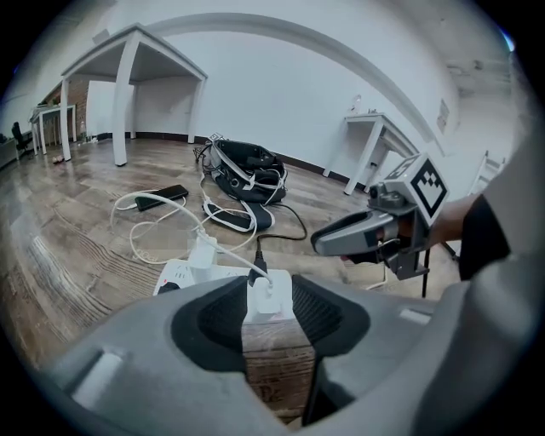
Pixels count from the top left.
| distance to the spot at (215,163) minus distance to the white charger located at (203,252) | 35 centimeters |
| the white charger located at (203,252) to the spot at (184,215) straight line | 24 centimeters |
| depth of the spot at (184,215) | 32 centimeters |
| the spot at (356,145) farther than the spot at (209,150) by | 72 centimeters |
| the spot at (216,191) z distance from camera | 48 centimeters |
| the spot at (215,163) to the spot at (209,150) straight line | 18 centimeters |
